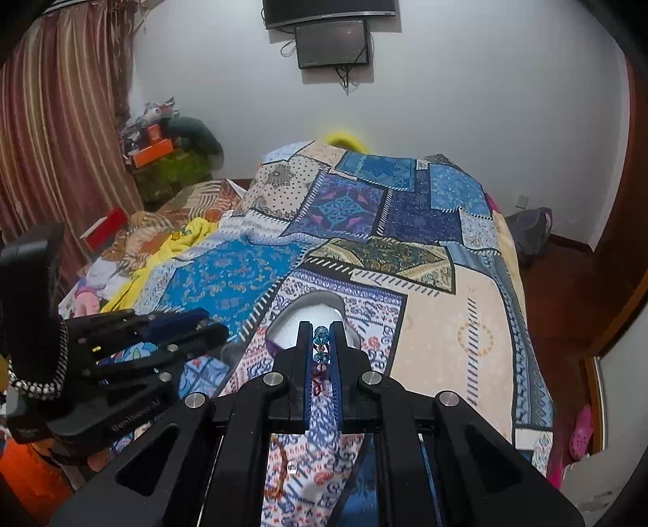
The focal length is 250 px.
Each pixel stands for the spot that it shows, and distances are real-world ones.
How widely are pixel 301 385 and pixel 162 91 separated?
229.0 centimetres

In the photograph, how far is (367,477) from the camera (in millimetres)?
151

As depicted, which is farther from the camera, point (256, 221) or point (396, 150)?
point (396, 150)

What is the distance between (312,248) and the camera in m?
0.438

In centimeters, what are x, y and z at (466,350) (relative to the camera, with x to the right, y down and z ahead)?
(18.4, 10.1, 25.4)

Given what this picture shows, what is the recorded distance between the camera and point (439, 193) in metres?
0.623

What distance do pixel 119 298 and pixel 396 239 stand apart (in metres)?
0.667

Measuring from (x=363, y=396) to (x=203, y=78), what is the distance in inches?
77.20

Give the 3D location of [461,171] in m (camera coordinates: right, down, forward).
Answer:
(0.465, -0.307, 0.659)

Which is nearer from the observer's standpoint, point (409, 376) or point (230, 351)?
point (409, 376)

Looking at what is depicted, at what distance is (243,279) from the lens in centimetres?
38.4

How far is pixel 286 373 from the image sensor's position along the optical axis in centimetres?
8.3

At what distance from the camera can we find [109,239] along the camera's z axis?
2.824ft

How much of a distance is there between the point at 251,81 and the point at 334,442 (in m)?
1.732

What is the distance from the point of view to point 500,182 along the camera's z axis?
45.83 inches

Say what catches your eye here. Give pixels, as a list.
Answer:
- blue-beaded bracelet (320, 345)
- wood floor (567, 292)

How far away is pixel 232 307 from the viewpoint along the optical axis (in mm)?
339
